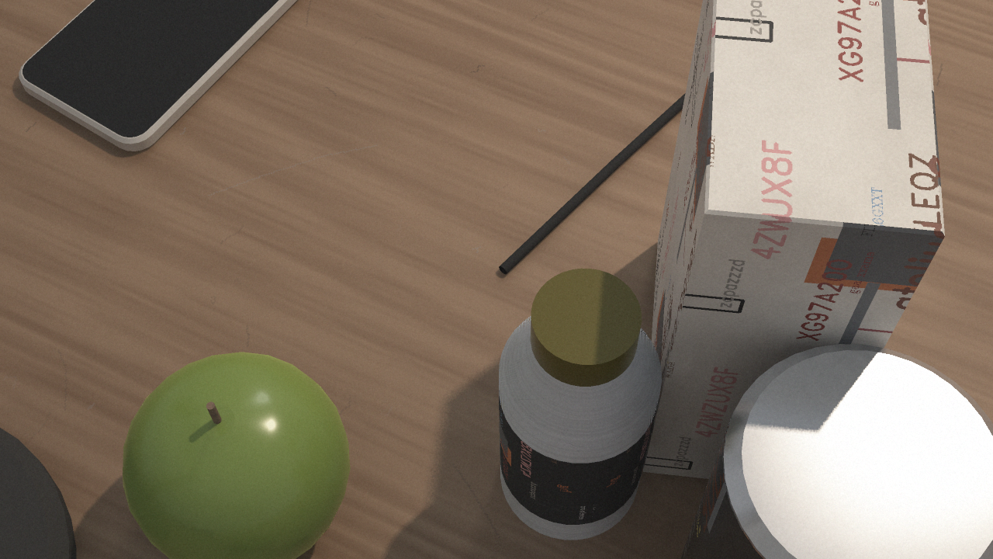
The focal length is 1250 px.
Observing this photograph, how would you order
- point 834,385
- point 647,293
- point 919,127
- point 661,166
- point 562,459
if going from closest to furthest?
point 919,127 < point 834,385 < point 562,459 < point 647,293 < point 661,166

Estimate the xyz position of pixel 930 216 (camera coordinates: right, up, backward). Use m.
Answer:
(0.102, 0.015, -0.296)

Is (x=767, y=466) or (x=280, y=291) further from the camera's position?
(x=280, y=291)

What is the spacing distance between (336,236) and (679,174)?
150 mm

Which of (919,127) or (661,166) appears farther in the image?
(661,166)

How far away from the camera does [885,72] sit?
0.318 metres

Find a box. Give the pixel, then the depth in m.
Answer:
(789,202), 0.298 m

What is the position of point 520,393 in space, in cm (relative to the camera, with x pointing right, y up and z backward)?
(0.7, -3.2, -35.7)

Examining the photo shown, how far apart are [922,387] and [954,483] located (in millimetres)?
27

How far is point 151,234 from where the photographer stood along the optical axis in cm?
48.8

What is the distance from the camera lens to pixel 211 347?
46.2 centimetres

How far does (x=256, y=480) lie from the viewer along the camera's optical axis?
37.0 centimetres

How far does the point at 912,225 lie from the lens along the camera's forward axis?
29.4 centimetres

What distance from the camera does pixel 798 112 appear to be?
31.2 cm

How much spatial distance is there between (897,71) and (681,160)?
0.089 metres

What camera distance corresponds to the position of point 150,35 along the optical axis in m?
0.530

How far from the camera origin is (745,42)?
324 millimetres
